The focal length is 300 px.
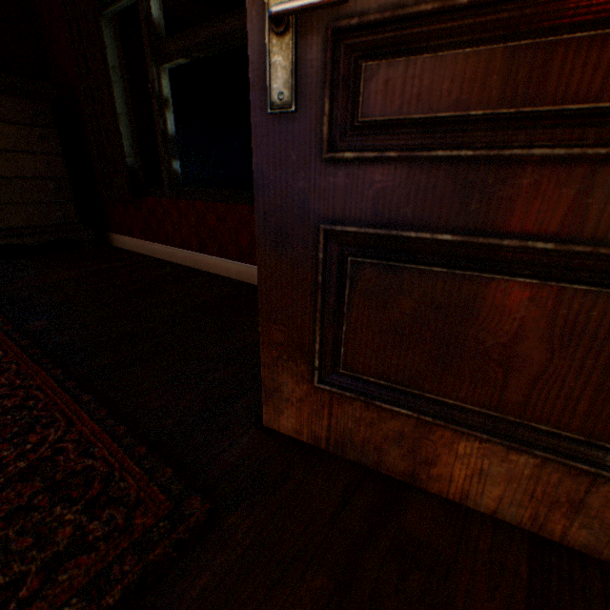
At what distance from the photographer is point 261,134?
0.74 m

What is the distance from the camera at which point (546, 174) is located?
54 cm

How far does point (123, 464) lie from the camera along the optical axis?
90 cm

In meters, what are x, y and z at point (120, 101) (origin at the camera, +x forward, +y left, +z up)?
(3.17, 1.92, 2.12)

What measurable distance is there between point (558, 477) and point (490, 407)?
0.73 ft

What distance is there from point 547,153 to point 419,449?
0.74 metres

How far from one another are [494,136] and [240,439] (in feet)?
3.48

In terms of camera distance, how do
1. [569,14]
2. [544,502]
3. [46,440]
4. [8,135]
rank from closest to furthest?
[569,14], [544,502], [46,440], [8,135]

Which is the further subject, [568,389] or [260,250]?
[260,250]

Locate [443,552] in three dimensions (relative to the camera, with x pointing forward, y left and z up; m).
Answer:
(0.73, -0.33, -0.59)

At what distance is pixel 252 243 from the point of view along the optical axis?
2.46 m

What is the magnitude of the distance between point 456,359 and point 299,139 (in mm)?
627

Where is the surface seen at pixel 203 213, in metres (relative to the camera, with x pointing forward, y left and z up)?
(2.71, 0.90, 0.81)

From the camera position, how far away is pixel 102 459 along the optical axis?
2.98 ft

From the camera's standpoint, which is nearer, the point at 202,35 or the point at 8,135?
the point at 202,35

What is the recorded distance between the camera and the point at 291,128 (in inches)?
27.8

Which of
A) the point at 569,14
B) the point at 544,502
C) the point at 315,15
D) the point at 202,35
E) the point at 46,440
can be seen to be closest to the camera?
the point at 569,14

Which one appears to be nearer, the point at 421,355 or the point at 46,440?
the point at 421,355

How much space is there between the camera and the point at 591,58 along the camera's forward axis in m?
0.47

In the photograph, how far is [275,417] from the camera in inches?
41.6

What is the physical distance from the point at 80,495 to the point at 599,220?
4.27 feet

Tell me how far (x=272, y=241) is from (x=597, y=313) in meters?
0.71

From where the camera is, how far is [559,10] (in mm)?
472
